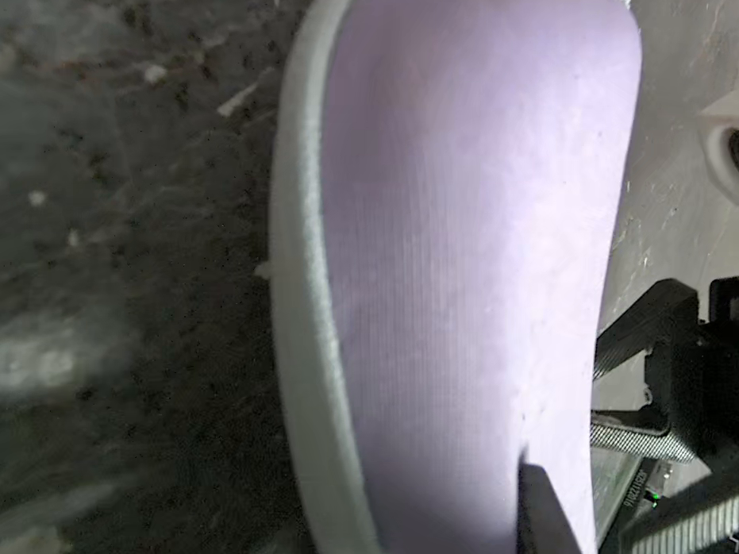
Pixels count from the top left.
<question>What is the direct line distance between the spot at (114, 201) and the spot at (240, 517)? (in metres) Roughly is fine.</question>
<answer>0.06 m</answer>
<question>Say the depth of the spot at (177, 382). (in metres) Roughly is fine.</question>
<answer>0.08 m</answer>
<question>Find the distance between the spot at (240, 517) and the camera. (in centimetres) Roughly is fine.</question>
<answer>10 cm</answer>
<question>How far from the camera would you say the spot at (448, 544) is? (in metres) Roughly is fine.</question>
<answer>0.07 m</answer>
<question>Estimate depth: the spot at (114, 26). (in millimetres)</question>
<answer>65 mm</answer>
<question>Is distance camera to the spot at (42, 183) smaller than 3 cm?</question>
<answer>no</answer>
